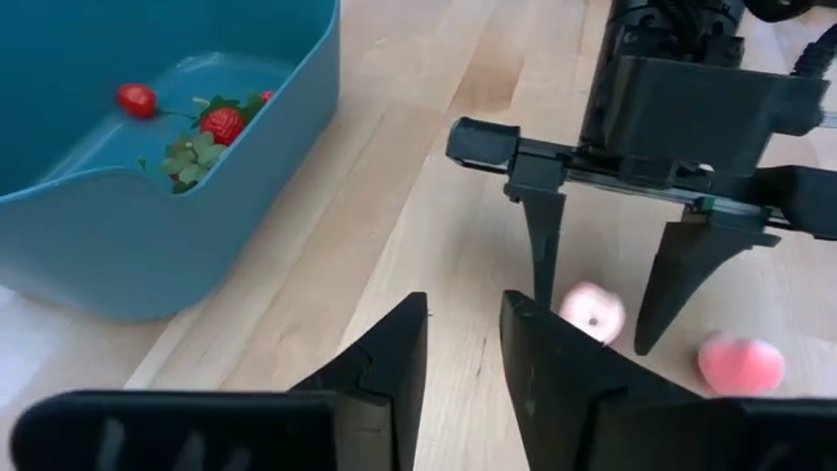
Edge to edge, how wide is the red cherry at <135, 96>? Round it.
Answer: 0.03 metres
